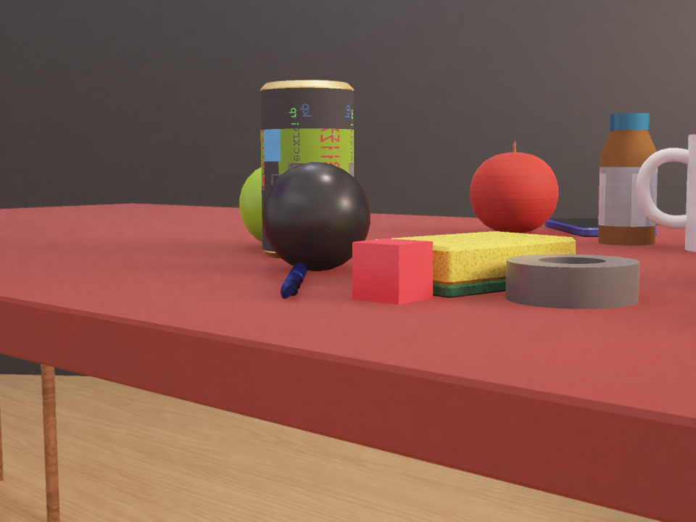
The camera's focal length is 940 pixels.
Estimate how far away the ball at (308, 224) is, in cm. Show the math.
Real size: about 6.4 cm
Endpoints: (283, 259), (347, 173)
Size in pixels = sqrt((347 - 283)^2 + (259 - 173)^2) = 107 px
Distance = focal length * real size / size in pixels = 940 * 6.4 / 107 = 56.2 cm
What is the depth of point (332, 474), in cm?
245.2
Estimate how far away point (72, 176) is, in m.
3.522
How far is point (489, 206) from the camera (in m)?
0.855
